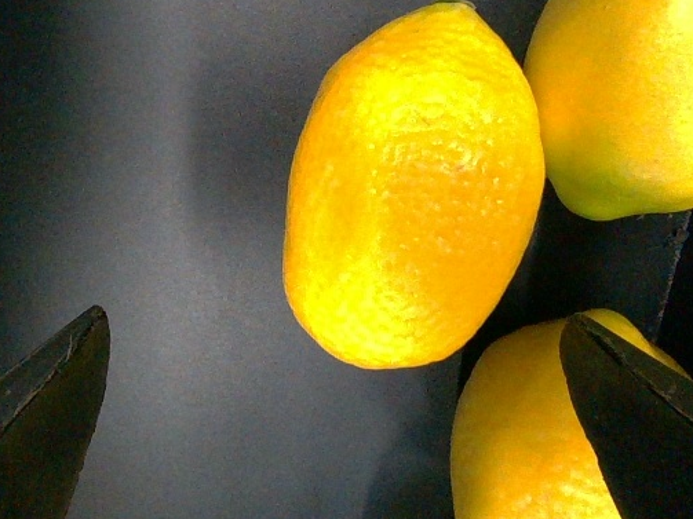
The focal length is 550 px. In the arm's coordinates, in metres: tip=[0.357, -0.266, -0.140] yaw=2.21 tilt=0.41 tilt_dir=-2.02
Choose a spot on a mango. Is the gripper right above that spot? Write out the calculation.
Mango: at (634, 50)
Spot straight below the gripper: (338, 311)
Error right in the picture ≈ 0.052 m
Error up in the picture ≈ 0.051 m
Picture right, in the arm's axes = (cos(yaw), sin(yaw)) = (cos(2.21), sin(2.21)) = (-0.597, 0.803)
Picture up, in the arm's axes = (-sin(yaw), cos(yaw)) = (-0.803, -0.597)
Move = error right × picture right + error up × picture up = 0.052 × (-0.597, 0.803) + 0.051 × (-0.803, -0.597) = (-0.072, 0.011) m
Target = tip + move = (0.357, -0.266) + (-0.072, 0.011) = (0.285, -0.255) m
Distance to move = √((-0.072)² + 0.011²) = 0.073 m
Lined up (within 0.02 m)? 0.073 ≥ 0.02, so no
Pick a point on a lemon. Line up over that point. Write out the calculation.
Lemon: at (415, 187)
Spot straight below the gripper: (338, 311)
Error right in the picture ≈ 0.013 m
Error up in the picture ≈ 0.026 m
Picture right, in the arm's axes = (cos(yaw), sin(yaw)) = (cos(2.21), sin(2.21)) = (-0.597, 0.803)
Picture up, in the arm's axes = (-sin(yaw), cos(yaw)) = (-0.803, -0.597)
Move = error right × picture right + error up × picture up = 0.013 × (-0.597, 0.803) + 0.026 × (-0.803, -0.597) = (-0.029, -0.005) m
Target = tip + move = (0.357, -0.266) + (-0.029, -0.005) = (0.328, -0.271) m
Distance to move = √((-0.029)² + (-0.005)²) = 0.029 m
Lined up before the move (within 0.02 m)? 0.029 ≥ 0.02, so no
